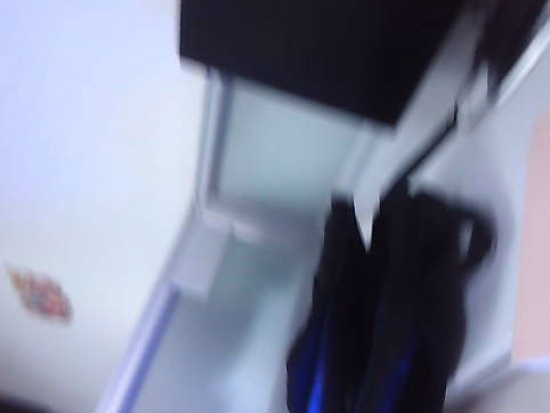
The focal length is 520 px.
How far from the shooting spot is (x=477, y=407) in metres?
0.532

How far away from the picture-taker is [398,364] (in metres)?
0.467

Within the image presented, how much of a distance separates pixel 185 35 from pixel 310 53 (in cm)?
16.0

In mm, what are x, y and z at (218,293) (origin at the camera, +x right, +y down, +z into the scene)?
(-109, 170, 1006)

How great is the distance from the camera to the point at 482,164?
57.4cm

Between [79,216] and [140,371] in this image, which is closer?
[140,371]

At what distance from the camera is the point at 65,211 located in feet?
4.473

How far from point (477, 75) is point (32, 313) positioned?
1.776 m

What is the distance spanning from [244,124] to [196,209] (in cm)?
24.4

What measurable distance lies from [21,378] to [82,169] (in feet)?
5.928

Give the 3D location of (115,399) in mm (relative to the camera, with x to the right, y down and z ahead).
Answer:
(-252, 306, 826)

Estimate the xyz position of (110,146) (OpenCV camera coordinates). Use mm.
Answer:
(-347, -125, 1120)

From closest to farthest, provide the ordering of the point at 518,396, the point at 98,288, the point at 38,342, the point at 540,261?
the point at 540,261 < the point at 518,396 < the point at 98,288 < the point at 38,342

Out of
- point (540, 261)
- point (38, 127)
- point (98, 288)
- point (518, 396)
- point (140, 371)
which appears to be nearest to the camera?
point (540, 261)

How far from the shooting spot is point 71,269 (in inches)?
63.17

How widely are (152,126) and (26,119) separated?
0.289 m

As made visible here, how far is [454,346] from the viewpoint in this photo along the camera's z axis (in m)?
0.480

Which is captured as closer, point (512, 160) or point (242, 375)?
point (512, 160)

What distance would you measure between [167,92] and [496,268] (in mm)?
680

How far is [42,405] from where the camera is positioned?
9.384 ft

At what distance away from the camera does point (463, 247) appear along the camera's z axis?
1.667 feet

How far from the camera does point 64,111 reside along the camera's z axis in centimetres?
107.0

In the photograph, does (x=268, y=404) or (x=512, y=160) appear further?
(x=268, y=404)
